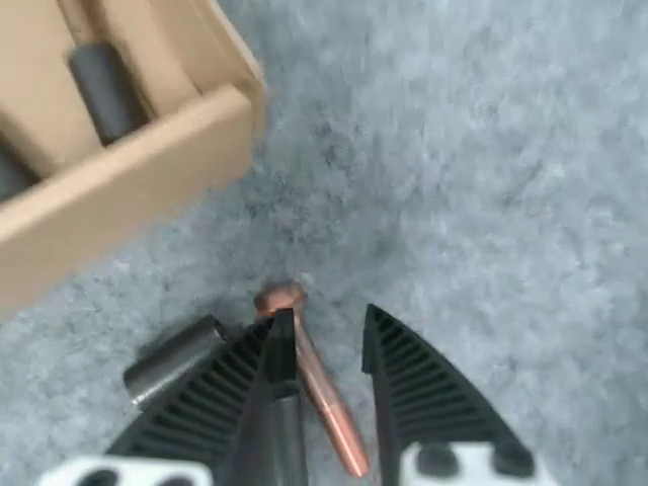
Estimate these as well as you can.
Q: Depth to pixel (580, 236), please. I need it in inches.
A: 7.5 inches
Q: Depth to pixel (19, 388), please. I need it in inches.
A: 6.2 inches
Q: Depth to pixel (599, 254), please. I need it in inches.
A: 7.5 inches
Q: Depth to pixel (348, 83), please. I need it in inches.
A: 7.3 inches
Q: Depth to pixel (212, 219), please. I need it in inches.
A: 6.8 inches
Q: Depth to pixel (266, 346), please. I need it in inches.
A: 4.4 inches
